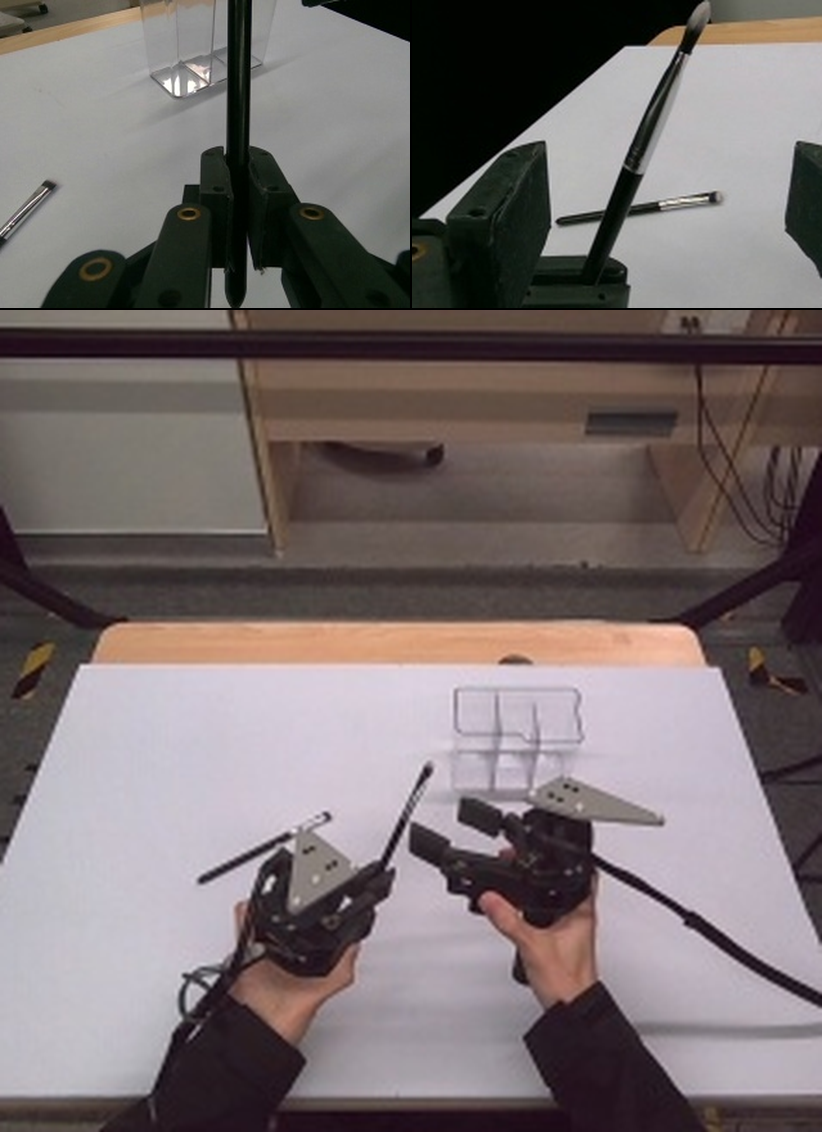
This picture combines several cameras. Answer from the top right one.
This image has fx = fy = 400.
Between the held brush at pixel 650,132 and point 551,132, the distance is 0.403m.
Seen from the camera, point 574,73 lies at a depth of 1.511m.
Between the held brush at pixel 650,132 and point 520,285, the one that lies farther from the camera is the held brush at pixel 650,132.
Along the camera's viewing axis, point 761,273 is 0.240m out.
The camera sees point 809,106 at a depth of 0.335m.
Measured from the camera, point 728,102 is 0.394m away.
